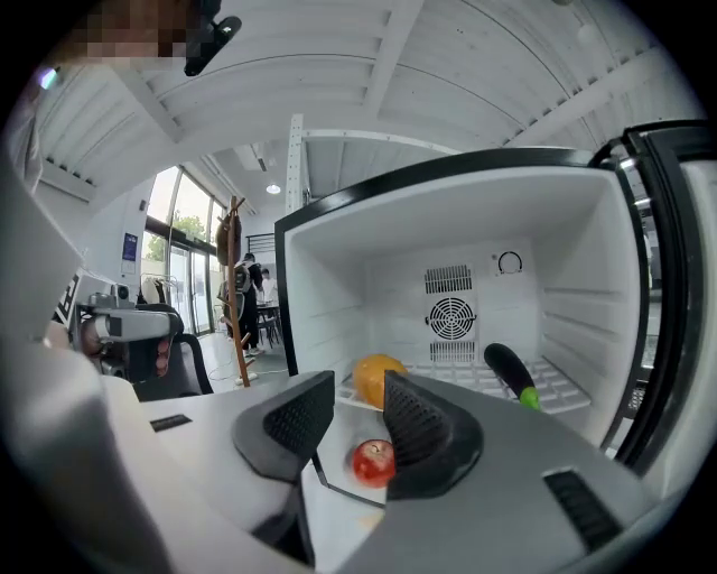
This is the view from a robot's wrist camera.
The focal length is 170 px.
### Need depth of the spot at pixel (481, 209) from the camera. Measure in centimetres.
15.1 cm

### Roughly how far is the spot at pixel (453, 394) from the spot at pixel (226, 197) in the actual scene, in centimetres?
722.7 cm

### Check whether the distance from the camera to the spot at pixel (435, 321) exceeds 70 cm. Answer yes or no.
no

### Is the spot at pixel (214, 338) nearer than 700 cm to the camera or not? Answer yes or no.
yes

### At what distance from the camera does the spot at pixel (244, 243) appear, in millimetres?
5828 mm

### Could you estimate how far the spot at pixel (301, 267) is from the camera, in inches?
8.5 in

